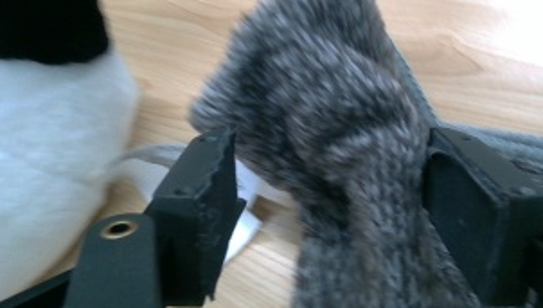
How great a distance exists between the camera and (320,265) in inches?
5.39

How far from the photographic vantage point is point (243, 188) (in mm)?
177

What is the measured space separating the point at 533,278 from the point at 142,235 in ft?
0.225

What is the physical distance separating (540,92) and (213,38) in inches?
6.81

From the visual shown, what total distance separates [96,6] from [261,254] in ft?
0.398

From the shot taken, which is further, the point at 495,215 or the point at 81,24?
the point at 81,24

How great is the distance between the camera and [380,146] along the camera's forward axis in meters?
0.091

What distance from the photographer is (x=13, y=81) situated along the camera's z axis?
14.2 centimetres

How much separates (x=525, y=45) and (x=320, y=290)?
0.478 ft

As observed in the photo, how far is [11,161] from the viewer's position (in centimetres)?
14.5

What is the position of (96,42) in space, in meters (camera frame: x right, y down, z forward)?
(-0.072, -0.046, 0.163)

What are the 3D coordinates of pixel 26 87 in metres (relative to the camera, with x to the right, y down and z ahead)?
(-0.088, -0.024, 0.145)

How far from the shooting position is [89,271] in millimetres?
61

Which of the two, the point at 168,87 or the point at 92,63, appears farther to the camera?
the point at 168,87

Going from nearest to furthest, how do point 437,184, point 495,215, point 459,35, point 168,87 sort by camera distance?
point 495,215
point 437,184
point 459,35
point 168,87

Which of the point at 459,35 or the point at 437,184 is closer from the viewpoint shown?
the point at 437,184

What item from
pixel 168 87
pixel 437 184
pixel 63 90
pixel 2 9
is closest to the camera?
pixel 437 184

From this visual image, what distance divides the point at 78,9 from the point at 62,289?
0.121m

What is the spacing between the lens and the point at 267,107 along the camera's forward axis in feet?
0.344

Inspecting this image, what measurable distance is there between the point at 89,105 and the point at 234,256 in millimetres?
86

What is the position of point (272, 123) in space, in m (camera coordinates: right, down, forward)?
(0.000, -0.009, 0.108)

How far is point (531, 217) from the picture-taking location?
2.58 inches

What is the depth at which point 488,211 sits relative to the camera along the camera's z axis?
0.070m
